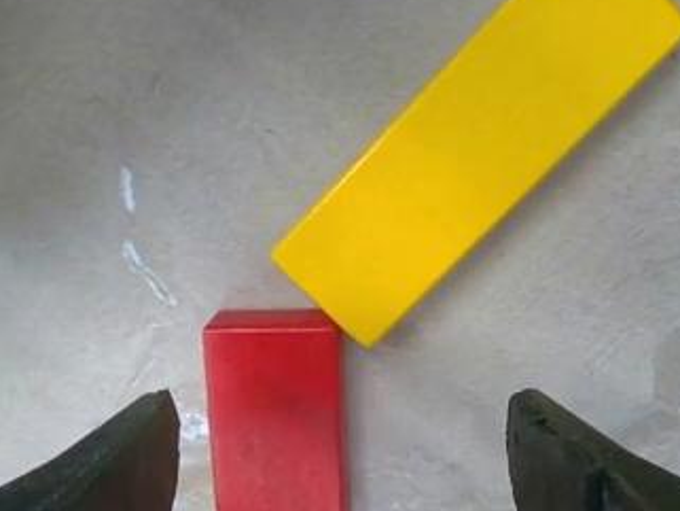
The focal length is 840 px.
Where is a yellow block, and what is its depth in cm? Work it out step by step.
Pixel: (583, 30)
Edge pixels: (428, 84), (530, 186)
Size in the image = √((530 − 428)² + (186 − 84)²) = 144 px
Physical size ≈ 2.7 cm
Distance = focal length × physical size / size in the image = 840 × 2.7 / 144 = 15.8 cm
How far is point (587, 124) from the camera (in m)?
0.156
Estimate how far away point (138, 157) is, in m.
0.178
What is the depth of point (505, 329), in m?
0.182
